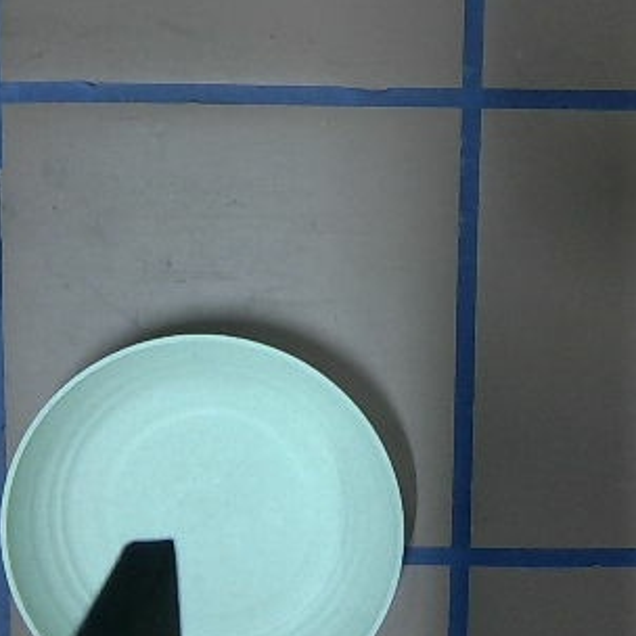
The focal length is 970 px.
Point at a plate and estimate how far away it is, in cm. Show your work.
Pixel: (203, 511)
Endpoints: (20, 439), (392, 602)
Span in the image = √((392 − 20)² + (602 − 439)²) = 406 px
Real span ≈ 20.1 cm
Distance = focal length × real span / span in the image = 970 × 20.1 / 406 = 48.0 cm
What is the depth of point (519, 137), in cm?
49.0
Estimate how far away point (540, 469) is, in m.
0.505
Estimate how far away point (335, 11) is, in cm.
48.4
